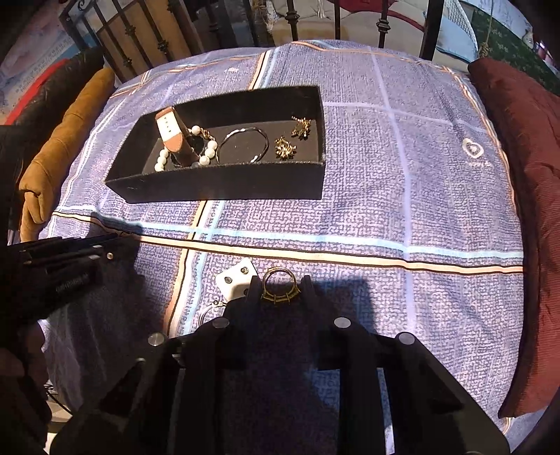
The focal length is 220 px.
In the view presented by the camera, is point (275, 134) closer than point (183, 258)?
No

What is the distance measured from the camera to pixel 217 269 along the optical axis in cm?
14.5

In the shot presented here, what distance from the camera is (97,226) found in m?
0.174

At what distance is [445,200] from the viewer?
14.0 cm

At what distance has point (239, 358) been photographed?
0.065 meters

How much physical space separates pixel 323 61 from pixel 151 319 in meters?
0.357

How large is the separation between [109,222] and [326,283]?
0.219 m

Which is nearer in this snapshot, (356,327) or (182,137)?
(356,327)

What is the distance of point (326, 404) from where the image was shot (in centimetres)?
9.3

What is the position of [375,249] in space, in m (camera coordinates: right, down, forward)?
(0.064, 0.015, 0.133)

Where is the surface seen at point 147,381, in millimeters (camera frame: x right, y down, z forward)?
(-42, 50, 45)

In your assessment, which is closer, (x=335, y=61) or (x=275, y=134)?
(x=275, y=134)

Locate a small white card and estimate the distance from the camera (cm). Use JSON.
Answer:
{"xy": [234, 281], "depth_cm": 13.7}

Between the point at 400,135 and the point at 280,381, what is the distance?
0.730 feet

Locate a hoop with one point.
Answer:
(206, 310)

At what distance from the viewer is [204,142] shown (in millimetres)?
194

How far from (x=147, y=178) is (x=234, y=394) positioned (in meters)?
0.168

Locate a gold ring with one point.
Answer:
[280,288]

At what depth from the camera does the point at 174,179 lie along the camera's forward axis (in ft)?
0.480

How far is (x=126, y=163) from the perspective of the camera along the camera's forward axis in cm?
17.7
